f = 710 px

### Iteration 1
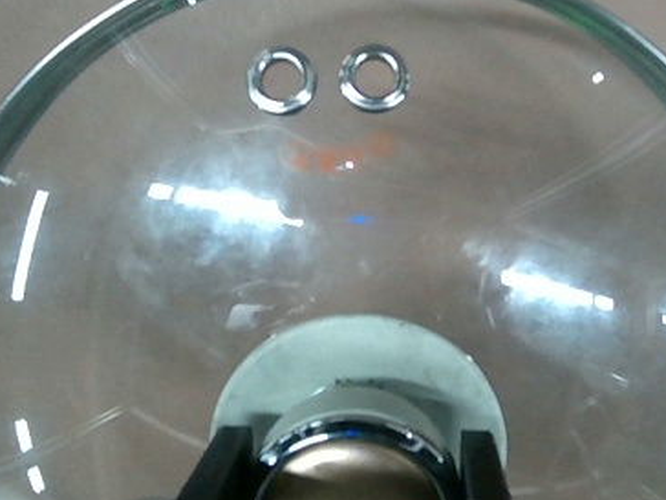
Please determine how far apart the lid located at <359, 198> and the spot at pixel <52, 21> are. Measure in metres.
~0.125 meters
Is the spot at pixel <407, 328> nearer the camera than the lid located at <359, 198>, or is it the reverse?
The spot at pixel <407, 328>

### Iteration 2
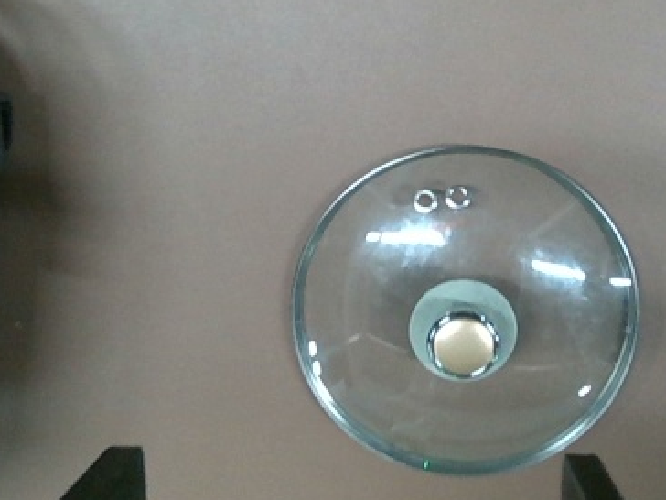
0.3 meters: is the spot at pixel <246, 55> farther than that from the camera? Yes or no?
Yes
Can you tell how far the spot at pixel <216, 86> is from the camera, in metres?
~0.482 meters
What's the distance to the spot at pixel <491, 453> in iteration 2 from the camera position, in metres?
~0.516 meters
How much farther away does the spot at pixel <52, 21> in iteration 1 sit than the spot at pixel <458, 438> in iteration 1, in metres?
~0.082 meters
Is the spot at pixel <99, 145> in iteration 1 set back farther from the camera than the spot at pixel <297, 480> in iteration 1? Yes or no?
Yes
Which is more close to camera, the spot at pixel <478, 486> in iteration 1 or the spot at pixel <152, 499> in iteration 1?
The spot at pixel <478, 486> in iteration 1
